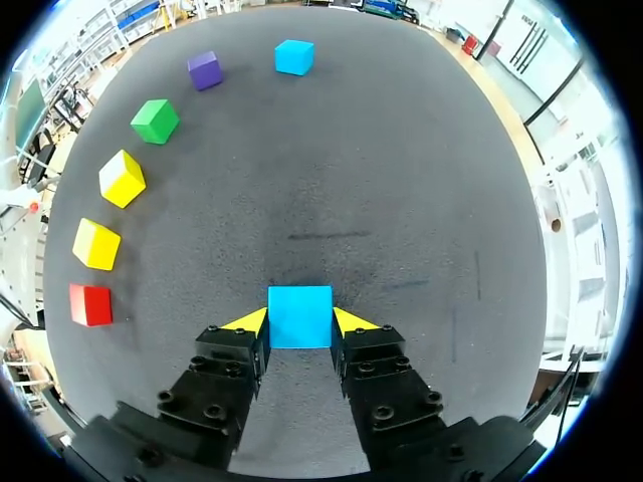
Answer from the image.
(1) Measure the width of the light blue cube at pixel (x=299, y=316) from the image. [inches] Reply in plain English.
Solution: The light blue cube at pixel (x=299, y=316) is approximately 1.1 in in width.
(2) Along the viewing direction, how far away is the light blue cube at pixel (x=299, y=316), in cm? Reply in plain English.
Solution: The depth of the light blue cube at pixel (x=299, y=316) is 9.1 cm.
